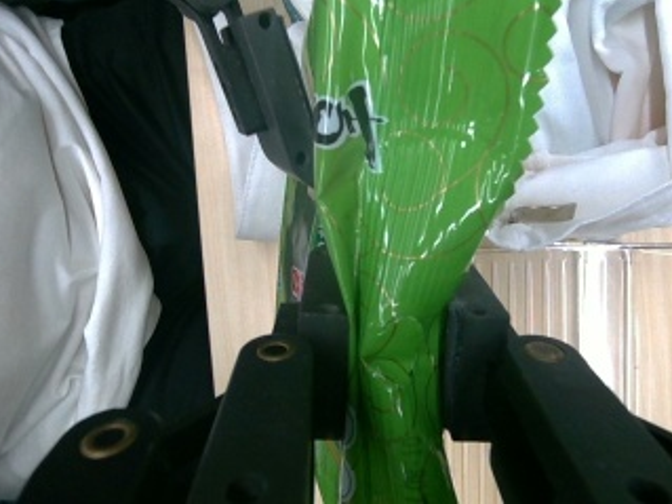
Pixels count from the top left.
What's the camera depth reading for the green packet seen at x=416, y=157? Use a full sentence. In this image, the depth of the green packet seen at x=416, y=157 is roughly 66 millimetres.
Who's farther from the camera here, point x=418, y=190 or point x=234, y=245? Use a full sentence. Of the two, point x=418, y=190 and point x=234, y=245, the farther is point x=234, y=245.
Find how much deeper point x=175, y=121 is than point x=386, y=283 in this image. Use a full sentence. The additional distance from the camera to point x=175, y=121, beyond point x=386, y=283, is 290 millimetres.
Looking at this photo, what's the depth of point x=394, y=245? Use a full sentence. The distance between the lens and point x=394, y=245 is 72 millimetres.
